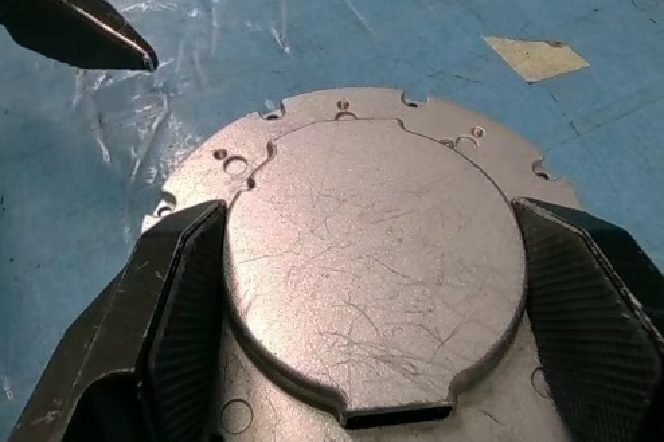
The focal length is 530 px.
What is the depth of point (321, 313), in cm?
8.5
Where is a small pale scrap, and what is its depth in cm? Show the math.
Position in the image: (539, 61)
Edge pixels: (503, 59), (587, 65)
Apparent span = √((587 − 503)² + (65 − 59)²) = 84 px
Physical span ≈ 2.9 cm
Depth = focal length × physical span ÷ apparent span = 530 × 2.9 ÷ 84 = 18.3 cm
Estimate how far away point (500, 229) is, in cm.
9.5
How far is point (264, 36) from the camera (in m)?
0.20
